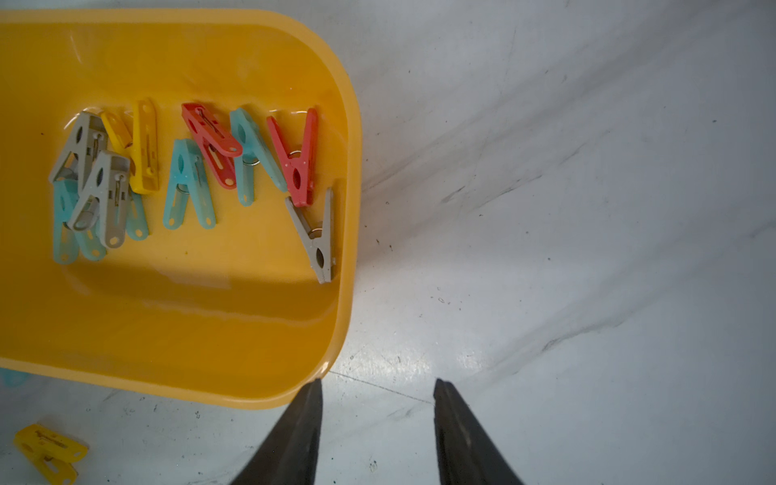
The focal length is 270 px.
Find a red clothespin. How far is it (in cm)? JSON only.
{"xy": [211, 137], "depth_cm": 16.9}
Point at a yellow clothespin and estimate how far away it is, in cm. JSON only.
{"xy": [60, 448], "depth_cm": 21.6}
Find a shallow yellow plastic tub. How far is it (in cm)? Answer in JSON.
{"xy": [203, 315], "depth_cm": 19.2}
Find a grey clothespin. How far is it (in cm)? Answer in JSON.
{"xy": [103, 201], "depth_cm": 17.0}
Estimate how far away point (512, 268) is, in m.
0.171
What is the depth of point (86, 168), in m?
0.175
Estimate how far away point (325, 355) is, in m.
0.126
